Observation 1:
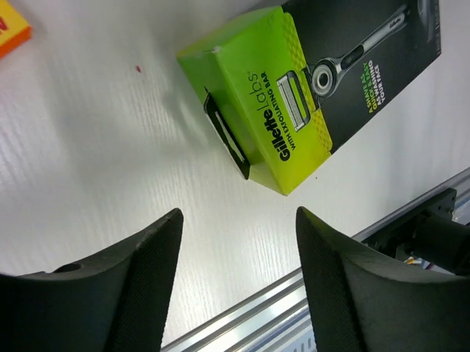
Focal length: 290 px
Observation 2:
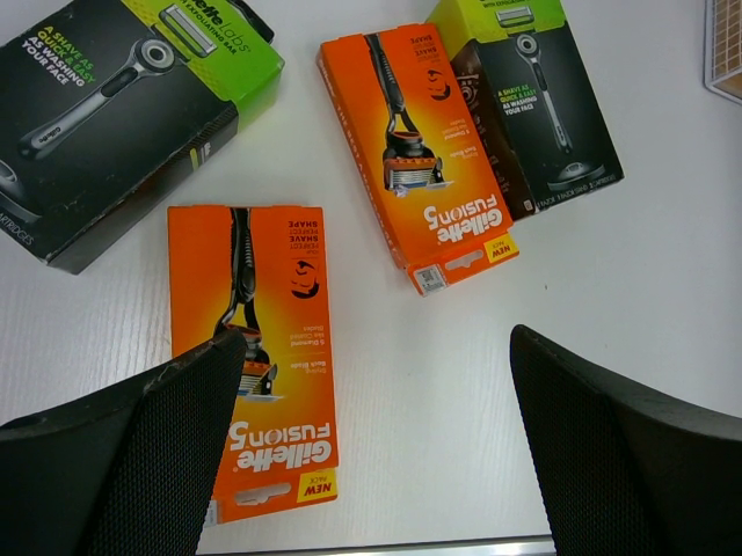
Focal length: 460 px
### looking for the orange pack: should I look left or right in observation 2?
Left

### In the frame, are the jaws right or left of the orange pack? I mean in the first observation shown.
Right

